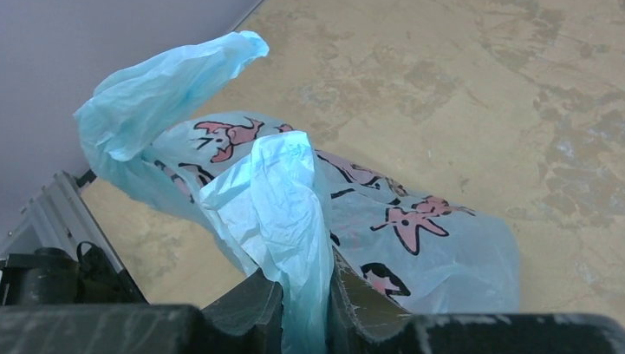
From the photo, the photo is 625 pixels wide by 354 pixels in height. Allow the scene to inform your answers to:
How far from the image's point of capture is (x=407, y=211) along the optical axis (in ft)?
0.915

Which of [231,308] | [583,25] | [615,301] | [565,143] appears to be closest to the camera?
[231,308]

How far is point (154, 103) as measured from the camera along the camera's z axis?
0.633 feet

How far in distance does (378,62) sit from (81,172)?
0.561 metres

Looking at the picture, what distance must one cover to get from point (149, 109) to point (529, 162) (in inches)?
15.01

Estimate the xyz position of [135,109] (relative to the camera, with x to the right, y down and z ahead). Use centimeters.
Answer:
(-9.2, -3.5, 19.5)

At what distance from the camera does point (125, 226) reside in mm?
565

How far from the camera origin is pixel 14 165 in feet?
1.985

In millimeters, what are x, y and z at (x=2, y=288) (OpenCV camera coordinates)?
(-312, 112, 369)

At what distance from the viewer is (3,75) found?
535mm

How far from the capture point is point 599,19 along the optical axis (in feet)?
1.471

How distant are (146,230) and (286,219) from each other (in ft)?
1.658

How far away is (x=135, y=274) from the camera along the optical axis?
51.9 cm

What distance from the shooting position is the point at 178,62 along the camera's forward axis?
0.181 m

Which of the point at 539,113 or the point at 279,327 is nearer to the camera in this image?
the point at 279,327

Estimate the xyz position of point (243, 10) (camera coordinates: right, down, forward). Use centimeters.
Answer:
(-13.4, -31.9, 73.2)

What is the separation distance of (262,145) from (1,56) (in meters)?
0.606

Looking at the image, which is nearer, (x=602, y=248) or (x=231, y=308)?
(x=231, y=308)

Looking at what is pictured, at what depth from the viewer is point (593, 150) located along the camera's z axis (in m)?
0.388

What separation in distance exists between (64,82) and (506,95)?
64.1 centimetres

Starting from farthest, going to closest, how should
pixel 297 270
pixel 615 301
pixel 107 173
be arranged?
pixel 615 301 → pixel 107 173 → pixel 297 270

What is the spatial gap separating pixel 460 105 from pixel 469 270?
10.53 inches

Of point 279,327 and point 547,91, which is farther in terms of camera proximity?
point 547,91
